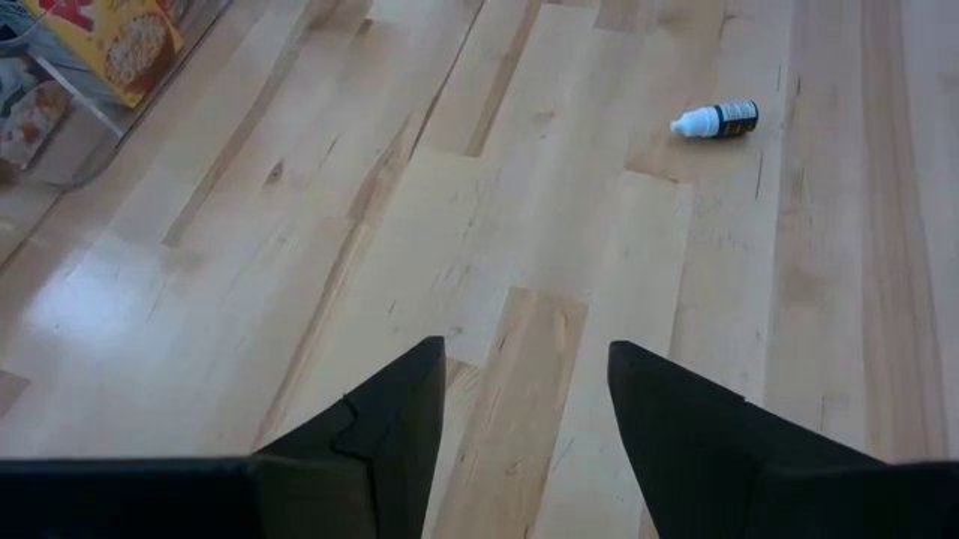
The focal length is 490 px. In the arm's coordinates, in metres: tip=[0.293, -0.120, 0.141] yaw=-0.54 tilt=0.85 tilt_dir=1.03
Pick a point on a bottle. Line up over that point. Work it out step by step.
Bottle: pixel (724, 120)
Where the gripper would land: (505, 452)
Offset right in the image ≈ 0.131 m
Offset up in the image ≈ 0.180 m
Image right, in the arm's axes = (cos(yaw), sin(yaw)) = (cos(-0.54), sin(-0.54)) = (0.858, -0.514)
Image up, in the arm's axes = (-sin(yaw), cos(yaw)) = (0.514, 0.858)
Move = offset right × image right + offset up × image up = 0.131 × (0.858, -0.514) + 0.180 × (0.514, 0.858) = (0.205, 0.087) m
Goal = tip + move = (0.293, -0.120) + (0.205, 0.087) = (0.498, -0.033) m
Distance to move = √(0.205² + 0.087²) = 0.223 m
Lined up before moving (within 0.02 m)? 0.223 ≥ 0.02, so no
